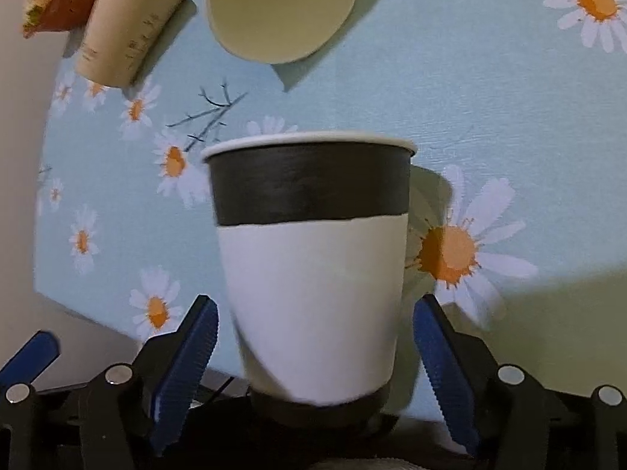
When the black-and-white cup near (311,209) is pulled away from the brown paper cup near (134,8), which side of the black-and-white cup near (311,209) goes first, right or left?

right

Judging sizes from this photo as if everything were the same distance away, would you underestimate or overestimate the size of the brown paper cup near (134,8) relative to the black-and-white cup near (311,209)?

underestimate

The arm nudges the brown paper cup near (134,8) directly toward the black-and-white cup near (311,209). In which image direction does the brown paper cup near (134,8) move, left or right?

right

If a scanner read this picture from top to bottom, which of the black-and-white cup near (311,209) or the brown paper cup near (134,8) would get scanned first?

the brown paper cup

